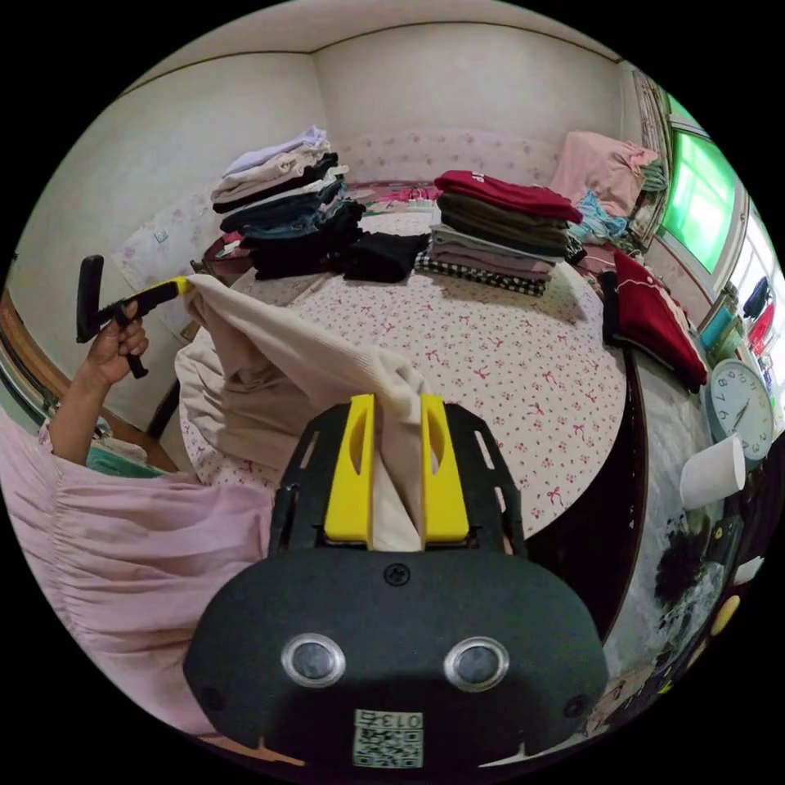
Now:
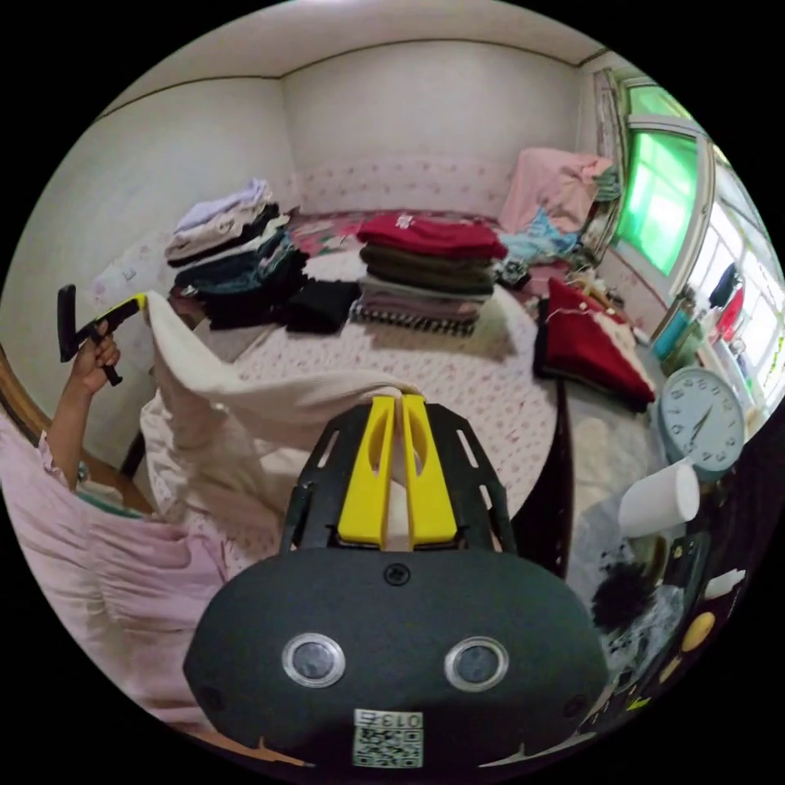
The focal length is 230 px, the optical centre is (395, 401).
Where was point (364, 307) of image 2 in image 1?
[432, 257]
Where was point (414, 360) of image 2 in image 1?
[489, 312]
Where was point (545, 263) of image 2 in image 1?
[595, 244]
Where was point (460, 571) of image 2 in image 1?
on the gripper
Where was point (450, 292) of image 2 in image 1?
[525, 249]
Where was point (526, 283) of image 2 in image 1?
[581, 259]
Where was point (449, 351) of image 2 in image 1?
[522, 307]
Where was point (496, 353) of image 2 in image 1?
[567, 316]
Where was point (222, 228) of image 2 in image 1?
[283, 167]
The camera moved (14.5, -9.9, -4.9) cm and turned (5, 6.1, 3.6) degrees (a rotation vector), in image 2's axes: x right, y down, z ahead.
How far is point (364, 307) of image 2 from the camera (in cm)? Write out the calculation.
Match in image 1: (432, 257)
Lens distortion: too large to triangulate
Depth ≈ 84.4 cm
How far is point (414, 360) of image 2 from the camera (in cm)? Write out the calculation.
Match in image 1: (489, 312)
Lens distortion: too large to triangulate
Depth ≈ 76.4 cm
